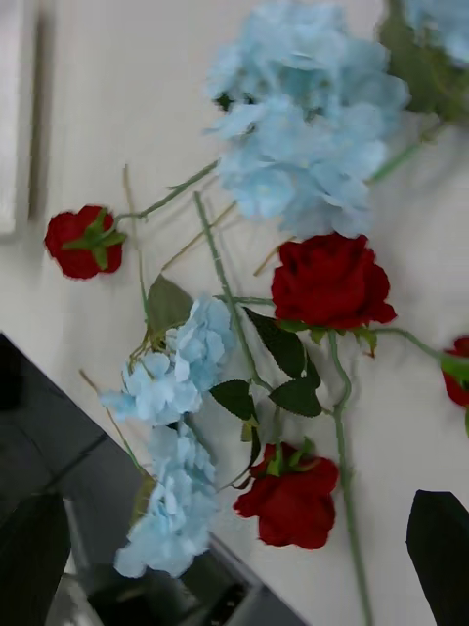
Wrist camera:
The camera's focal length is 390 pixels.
**Question:** Checking: how far is the surface at x=357, y=465 from the surface at x=282, y=293, in inches?
**Answer:** 6.6

**Question:** is the surface at x=357, y=465 further away than 20 in from cam
True or false?
**Answer:** false

**Question:** Compute the depth of the surface at x=240, y=500 in camera coordinates. [inches]
**Answer:** 13.0

**Question:** At what distance from the camera does the surface at x=306, y=117 appear, in inches?
**Answer:** 10.1

**Question:** How far away does the surface at x=235, y=278 sit from the point where this was shot, in inches?
**Answer:** 15.2

